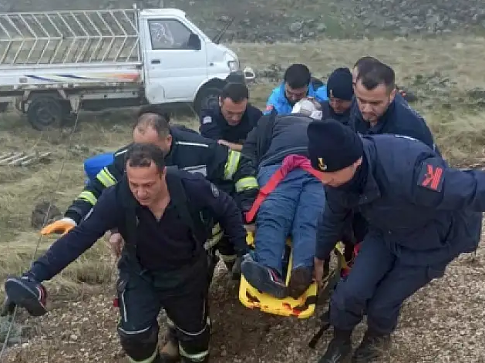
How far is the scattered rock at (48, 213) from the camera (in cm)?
653.1
